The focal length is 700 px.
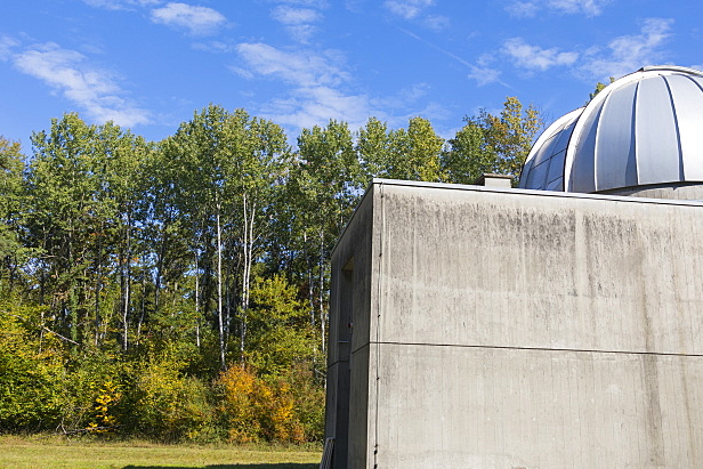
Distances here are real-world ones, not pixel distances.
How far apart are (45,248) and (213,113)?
1082 centimetres

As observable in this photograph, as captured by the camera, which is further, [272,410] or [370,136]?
[370,136]

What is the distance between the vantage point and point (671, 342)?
12.0 meters

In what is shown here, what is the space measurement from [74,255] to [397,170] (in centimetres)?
1656

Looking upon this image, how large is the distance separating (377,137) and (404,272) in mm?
23109

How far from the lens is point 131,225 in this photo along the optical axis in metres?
36.1

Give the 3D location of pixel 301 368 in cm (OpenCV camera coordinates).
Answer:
(-203, 553, 2978)

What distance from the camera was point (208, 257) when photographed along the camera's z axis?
38154 mm

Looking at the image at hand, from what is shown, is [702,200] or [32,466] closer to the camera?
[702,200]

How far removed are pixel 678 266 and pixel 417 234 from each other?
16.0 ft

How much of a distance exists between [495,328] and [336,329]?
517 centimetres

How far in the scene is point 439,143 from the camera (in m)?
36.0

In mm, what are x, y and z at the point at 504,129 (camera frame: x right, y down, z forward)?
(8037, -5485, 35649)

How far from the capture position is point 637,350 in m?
11.9

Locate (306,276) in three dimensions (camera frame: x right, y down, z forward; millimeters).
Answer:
(-2422, 2265, 38575)

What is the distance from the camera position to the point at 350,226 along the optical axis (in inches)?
574

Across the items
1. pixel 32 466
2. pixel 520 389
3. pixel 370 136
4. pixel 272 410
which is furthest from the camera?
pixel 370 136

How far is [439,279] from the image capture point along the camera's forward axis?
11.7m

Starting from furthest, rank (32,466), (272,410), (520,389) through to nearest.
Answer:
(272,410)
(32,466)
(520,389)

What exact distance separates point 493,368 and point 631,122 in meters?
6.15

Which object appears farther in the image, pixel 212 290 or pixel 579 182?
pixel 212 290

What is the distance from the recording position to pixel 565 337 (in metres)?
11.8

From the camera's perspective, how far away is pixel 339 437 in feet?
48.8
